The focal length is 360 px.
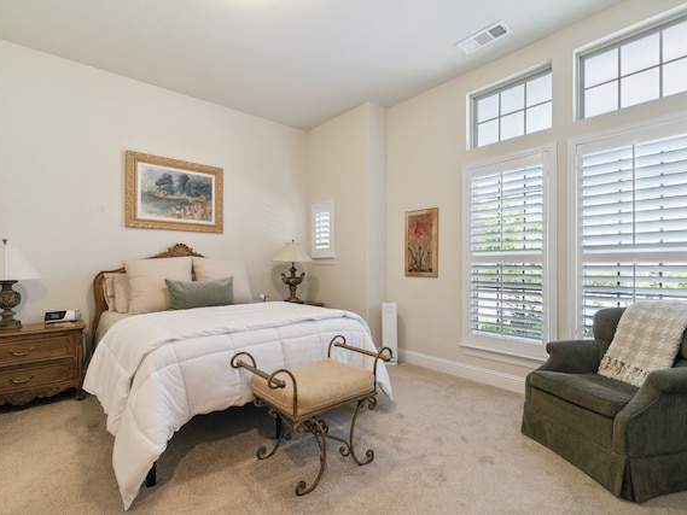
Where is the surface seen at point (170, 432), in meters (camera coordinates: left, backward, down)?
(0.90, -1.85, 0.91)

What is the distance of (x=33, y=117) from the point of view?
314 cm

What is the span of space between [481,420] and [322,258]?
281cm

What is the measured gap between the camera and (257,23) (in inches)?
111

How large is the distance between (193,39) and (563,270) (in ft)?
11.9

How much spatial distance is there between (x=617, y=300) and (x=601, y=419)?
3.69ft

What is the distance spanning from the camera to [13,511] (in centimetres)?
164

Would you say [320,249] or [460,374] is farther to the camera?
[320,249]

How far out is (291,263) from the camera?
488cm

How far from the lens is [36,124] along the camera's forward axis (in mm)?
3162

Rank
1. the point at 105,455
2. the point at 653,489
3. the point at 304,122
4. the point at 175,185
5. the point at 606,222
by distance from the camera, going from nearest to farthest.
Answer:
the point at 653,489, the point at 105,455, the point at 606,222, the point at 175,185, the point at 304,122

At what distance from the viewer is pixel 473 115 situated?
369cm

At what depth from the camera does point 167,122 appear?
391 cm

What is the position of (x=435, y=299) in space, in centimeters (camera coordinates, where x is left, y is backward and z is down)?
(-99, -388, 46)

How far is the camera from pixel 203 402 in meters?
2.02

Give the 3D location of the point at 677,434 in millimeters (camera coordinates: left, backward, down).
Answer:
(-1672, -1805, 888)

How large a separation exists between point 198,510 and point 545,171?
3.33 meters

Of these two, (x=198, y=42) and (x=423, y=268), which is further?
(x=423, y=268)

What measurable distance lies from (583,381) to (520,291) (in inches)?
46.3

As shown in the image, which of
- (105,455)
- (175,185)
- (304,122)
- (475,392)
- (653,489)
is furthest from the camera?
(304,122)

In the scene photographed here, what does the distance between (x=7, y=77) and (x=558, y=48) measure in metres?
4.66

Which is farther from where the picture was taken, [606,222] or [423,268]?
[423,268]

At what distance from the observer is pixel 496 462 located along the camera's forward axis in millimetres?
2074
